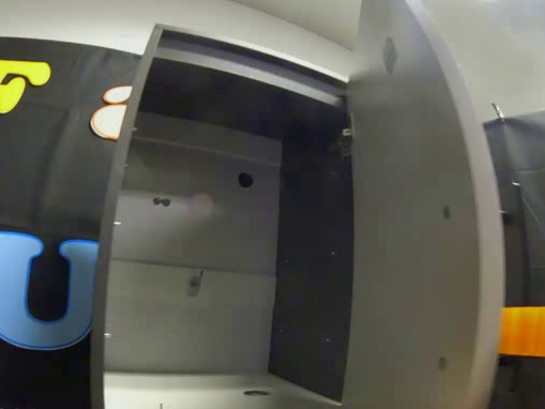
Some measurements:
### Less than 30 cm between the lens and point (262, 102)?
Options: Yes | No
No

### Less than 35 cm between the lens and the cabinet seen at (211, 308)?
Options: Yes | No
No

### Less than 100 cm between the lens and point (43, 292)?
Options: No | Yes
Yes

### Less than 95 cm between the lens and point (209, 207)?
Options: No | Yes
Yes

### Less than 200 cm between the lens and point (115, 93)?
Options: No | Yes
Yes

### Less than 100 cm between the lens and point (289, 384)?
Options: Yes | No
Yes

